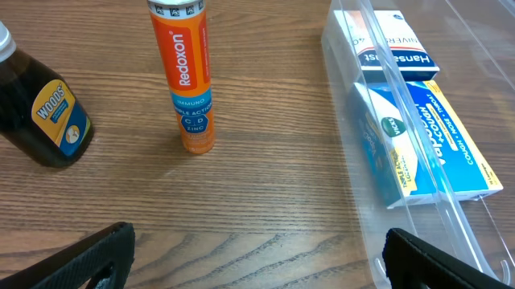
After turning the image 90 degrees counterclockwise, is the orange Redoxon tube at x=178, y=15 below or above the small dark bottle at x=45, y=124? above
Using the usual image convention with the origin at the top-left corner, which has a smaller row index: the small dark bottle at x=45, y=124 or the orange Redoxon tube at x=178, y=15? the orange Redoxon tube
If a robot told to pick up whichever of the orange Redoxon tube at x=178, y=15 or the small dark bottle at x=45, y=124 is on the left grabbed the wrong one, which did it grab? the orange Redoxon tube
